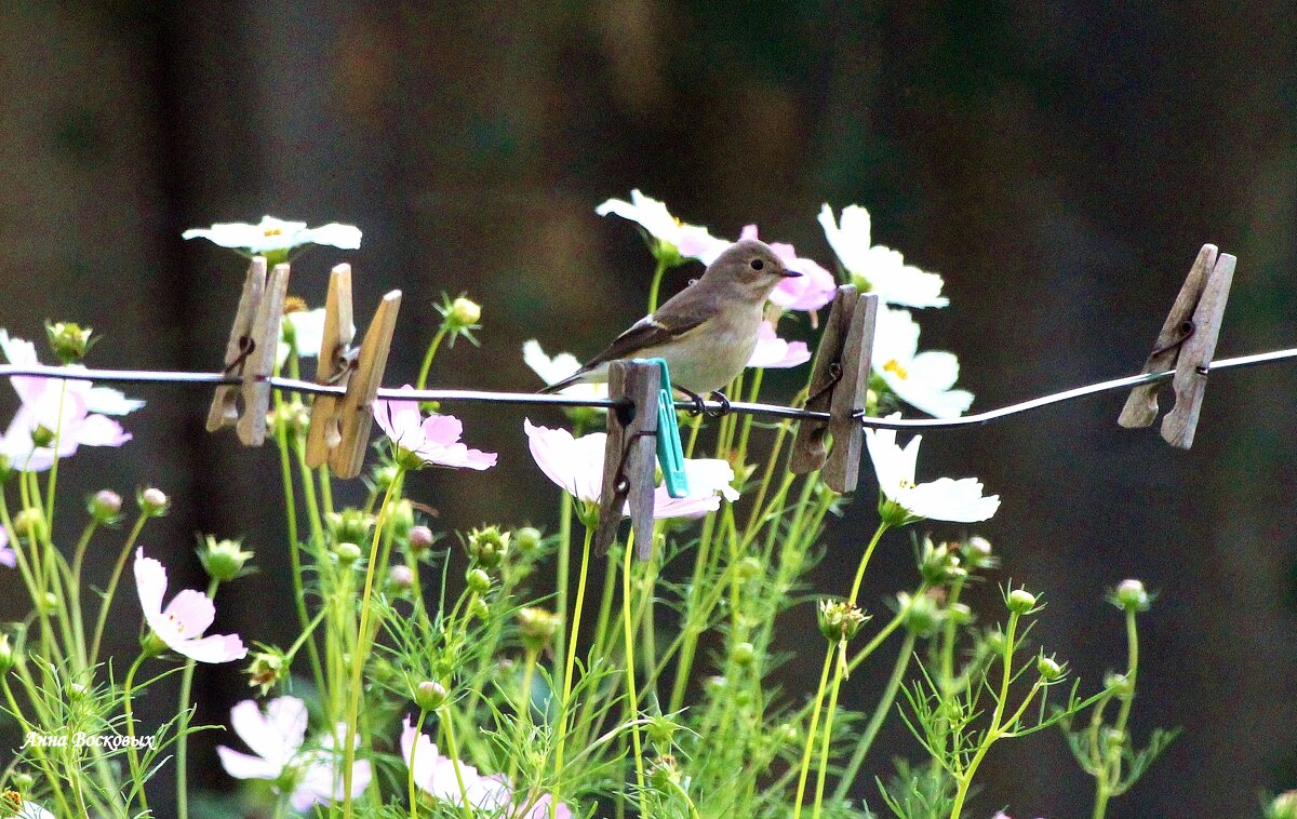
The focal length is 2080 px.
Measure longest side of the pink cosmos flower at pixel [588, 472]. 7.5 centimeters.
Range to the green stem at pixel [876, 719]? 84.2 centimeters.
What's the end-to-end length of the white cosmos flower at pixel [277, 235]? 6.7 centimeters.
